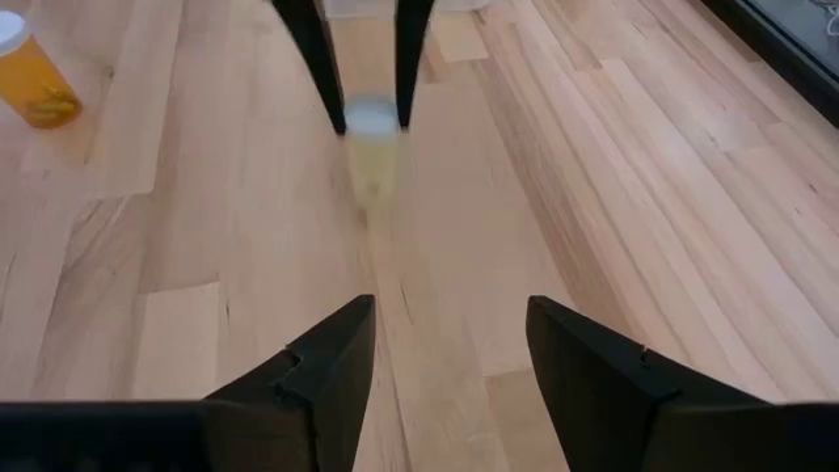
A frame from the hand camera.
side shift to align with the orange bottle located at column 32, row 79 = 28.2 centimeters left
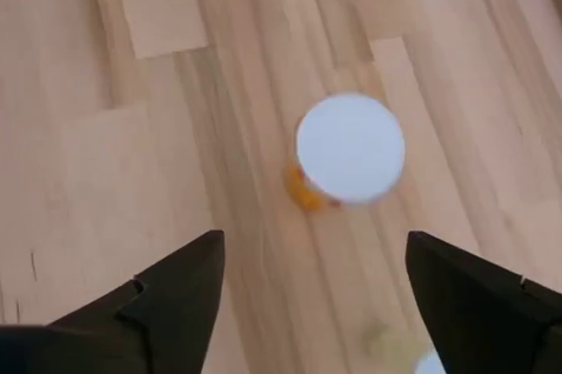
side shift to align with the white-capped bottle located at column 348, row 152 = 1.5 centimeters right
